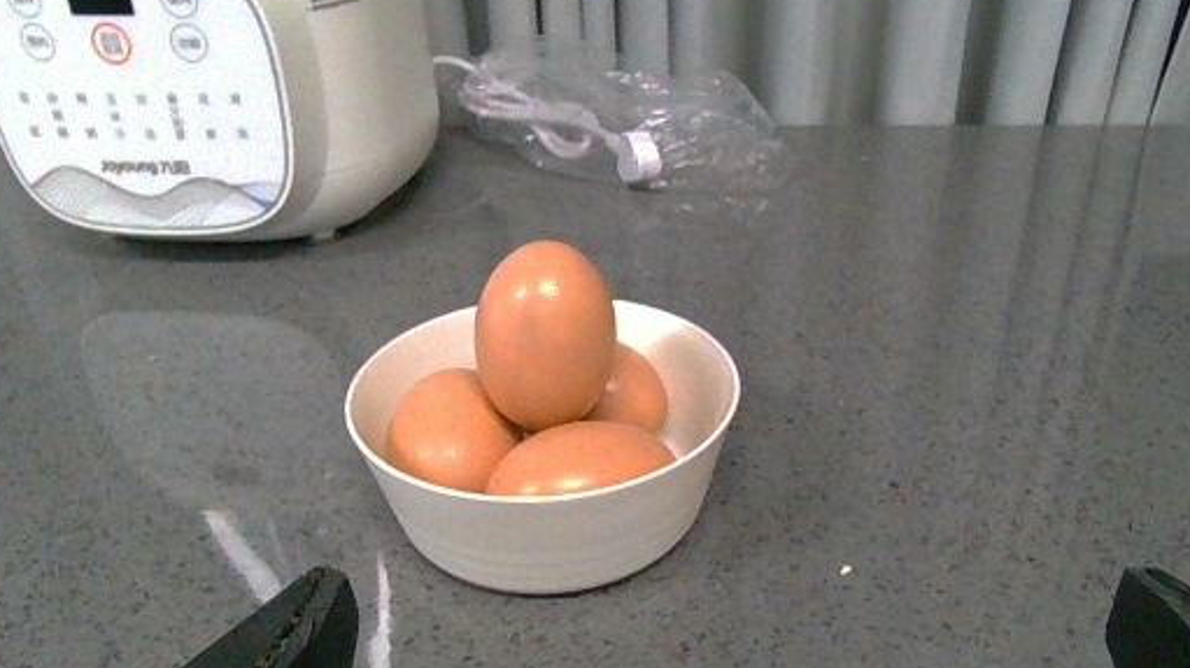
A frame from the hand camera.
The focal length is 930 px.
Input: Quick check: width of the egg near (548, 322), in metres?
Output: 0.040m
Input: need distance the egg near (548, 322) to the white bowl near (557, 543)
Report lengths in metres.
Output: 0.061m
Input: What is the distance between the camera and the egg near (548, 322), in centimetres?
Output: 26.0cm
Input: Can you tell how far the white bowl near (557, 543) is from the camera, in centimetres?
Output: 24.6cm
